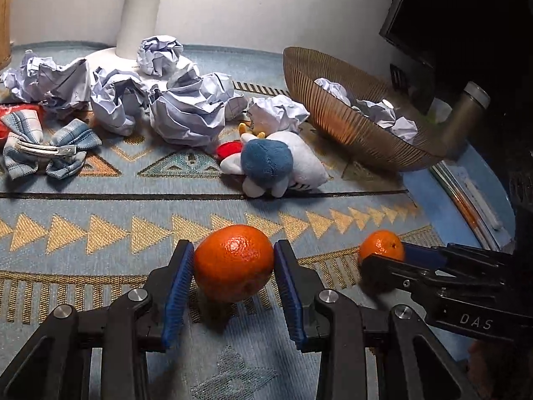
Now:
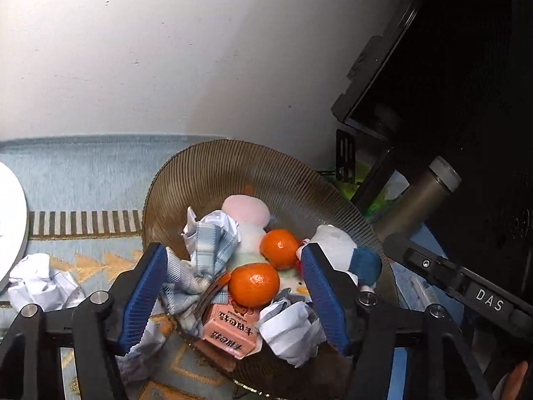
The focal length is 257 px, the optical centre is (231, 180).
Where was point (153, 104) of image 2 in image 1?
[269, 30]
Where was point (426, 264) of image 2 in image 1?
moved
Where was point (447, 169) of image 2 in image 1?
[477, 89]
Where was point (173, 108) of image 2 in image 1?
[282, 34]
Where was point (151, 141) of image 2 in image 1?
[268, 55]
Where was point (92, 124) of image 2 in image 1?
[230, 39]
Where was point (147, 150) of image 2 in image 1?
[265, 61]
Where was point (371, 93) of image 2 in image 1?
[400, 18]
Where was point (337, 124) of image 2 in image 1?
[391, 62]
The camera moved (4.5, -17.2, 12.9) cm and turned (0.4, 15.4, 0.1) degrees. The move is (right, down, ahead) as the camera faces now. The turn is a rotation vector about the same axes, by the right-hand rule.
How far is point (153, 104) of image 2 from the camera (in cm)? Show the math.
In image 1: (269, 30)
Lens distortion: too large to triangulate
Depth by eye ≈ 26.0 cm
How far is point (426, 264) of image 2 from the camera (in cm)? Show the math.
In image 1: it moved, so can't triangulate
Depth by eye ≈ 13.1 cm
